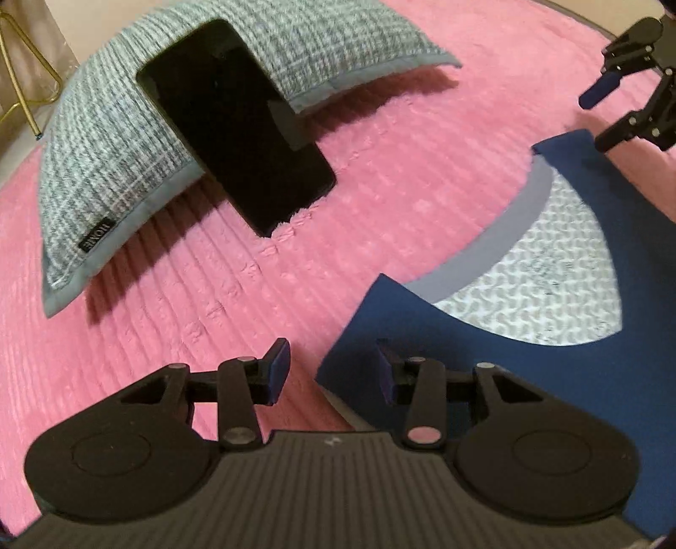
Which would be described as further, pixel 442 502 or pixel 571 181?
pixel 571 181

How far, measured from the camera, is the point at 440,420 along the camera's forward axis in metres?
0.067

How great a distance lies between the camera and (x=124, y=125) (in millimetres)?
148

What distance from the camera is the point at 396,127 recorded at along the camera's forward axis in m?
0.231

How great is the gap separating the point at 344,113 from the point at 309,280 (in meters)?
0.157

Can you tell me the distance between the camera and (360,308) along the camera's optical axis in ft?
0.551

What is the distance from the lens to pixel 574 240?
0.542 feet

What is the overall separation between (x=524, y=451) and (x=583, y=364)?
5.06 inches

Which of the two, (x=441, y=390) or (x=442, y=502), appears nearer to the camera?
(x=442, y=502)

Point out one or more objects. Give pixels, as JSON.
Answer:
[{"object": "black phone", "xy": [237, 127]}]

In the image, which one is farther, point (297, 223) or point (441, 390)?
point (297, 223)

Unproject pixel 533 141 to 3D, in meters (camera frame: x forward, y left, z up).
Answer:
(0.209, -0.166, 0.112)

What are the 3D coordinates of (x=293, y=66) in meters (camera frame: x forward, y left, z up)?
(0.176, 0.028, 0.139)

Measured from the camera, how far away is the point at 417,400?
7.6cm

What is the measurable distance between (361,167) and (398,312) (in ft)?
0.362

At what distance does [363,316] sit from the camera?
0.546 ft

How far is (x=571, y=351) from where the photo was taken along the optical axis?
0.136 meters

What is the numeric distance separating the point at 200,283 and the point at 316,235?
81mm
